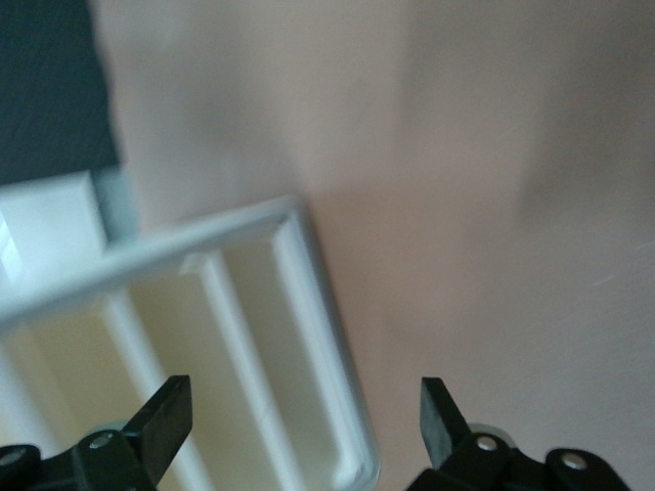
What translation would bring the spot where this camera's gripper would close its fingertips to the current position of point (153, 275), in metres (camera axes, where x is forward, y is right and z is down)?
(0.083, -0.101, -0.046)

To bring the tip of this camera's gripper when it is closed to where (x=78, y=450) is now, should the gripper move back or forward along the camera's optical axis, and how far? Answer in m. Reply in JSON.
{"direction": "back", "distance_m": 0.061}

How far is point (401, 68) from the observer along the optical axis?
0.231m

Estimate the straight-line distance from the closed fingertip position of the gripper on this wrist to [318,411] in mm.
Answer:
203

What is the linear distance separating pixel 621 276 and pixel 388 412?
228 millimetres

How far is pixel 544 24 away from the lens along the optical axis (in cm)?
17.3

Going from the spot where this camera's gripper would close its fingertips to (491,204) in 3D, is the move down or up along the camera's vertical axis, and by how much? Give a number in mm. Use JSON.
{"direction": "up", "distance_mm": 87}

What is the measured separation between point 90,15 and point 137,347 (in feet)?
1.800

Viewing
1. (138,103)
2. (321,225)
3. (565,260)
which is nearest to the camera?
(565,260)

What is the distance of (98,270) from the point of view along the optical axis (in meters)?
0.229

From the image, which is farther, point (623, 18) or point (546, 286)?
point (546, 286)

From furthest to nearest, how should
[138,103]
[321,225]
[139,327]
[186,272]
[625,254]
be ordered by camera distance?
[138,103], [321,225], [186,272], [139,327], [625,254]

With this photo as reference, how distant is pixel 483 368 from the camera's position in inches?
10.10

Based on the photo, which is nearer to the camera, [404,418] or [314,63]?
[314,63]

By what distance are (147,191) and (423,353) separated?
51.4 centimetres

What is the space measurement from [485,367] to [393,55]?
0.202 meters

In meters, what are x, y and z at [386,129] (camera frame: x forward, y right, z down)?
(0.253, 0.036, -0.077)

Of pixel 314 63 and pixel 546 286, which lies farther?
pixel 314 63

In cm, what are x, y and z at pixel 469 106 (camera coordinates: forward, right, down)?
(20.9, 7.3, -7.6)

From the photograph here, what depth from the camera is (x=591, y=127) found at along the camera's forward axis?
0.565 ft

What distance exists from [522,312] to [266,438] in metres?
0.214

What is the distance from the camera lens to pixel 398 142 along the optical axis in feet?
0.817

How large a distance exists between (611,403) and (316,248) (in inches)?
8.96

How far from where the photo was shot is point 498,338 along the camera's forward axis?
241mm

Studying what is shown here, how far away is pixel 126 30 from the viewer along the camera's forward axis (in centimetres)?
49.3

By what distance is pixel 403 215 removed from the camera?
0.869 feet

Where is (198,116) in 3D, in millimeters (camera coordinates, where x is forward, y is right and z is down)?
(429, -144, -145)
